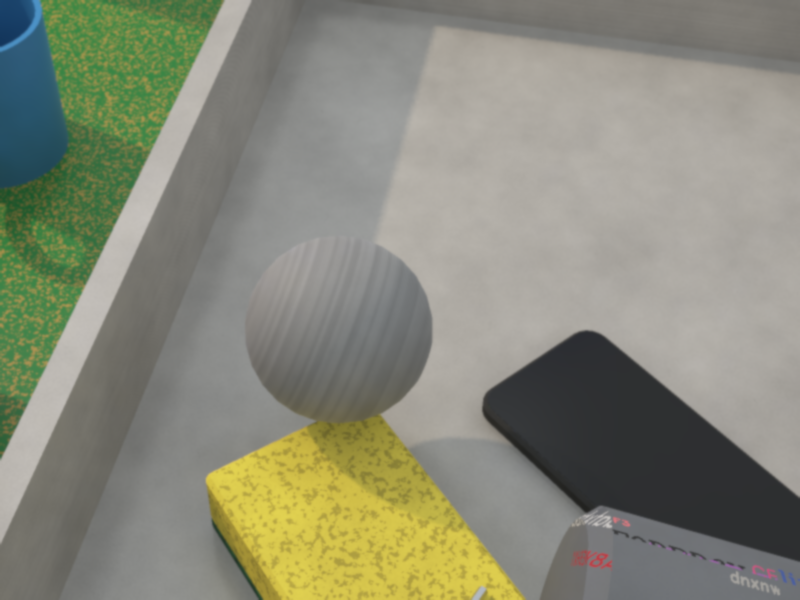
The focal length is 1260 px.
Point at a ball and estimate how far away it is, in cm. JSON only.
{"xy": [338, 329], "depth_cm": 45.4}
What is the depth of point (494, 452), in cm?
53.6
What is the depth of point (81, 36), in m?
0.729
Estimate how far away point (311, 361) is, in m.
0.457
